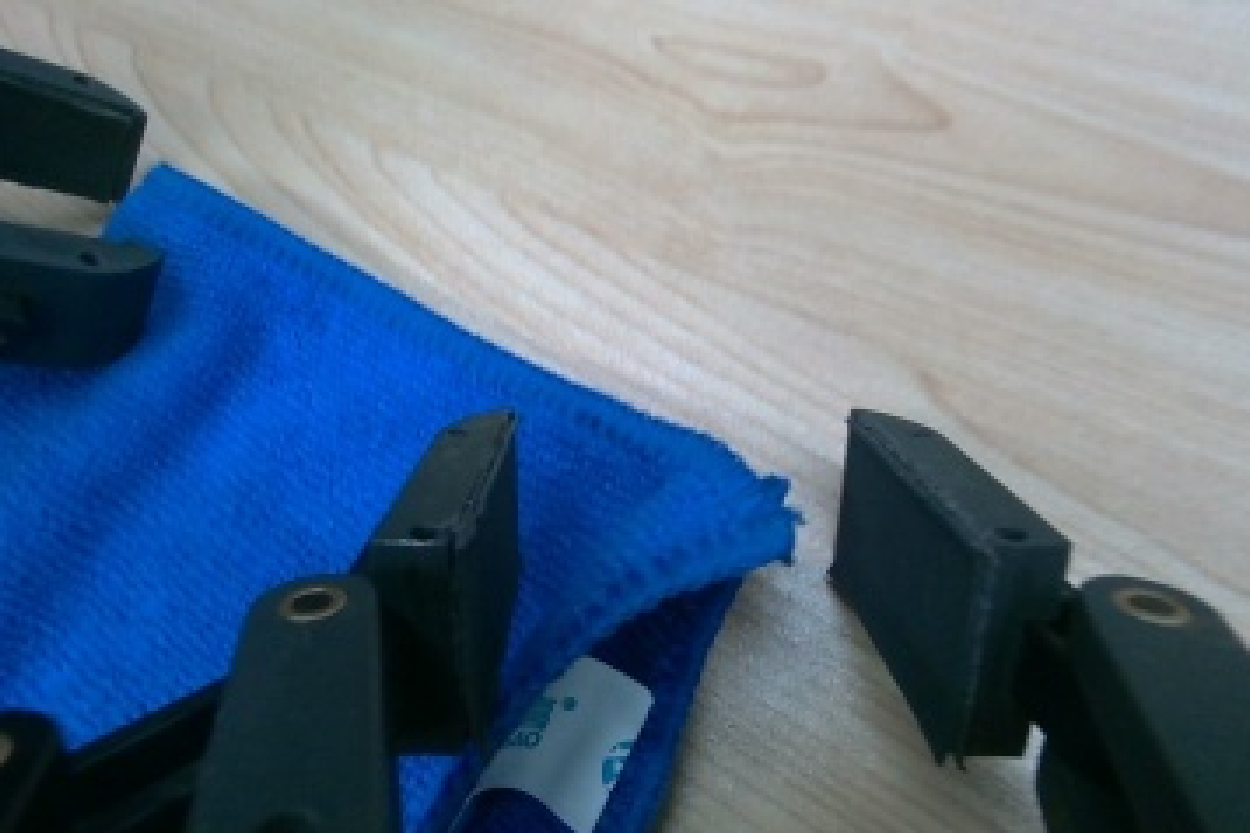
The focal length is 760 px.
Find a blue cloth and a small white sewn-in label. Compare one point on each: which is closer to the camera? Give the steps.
Blue cloth: at (106, 498), depth ~ 11.2 cm
Small white sewn-in label: at (561, 757), depth ~ 8.3 cm
Comparison: 8.3 < 11.2
Closer to the camera: small white sewn-in label
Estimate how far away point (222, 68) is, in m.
0.179
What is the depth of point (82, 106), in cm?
14.9
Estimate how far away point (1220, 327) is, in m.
0.114
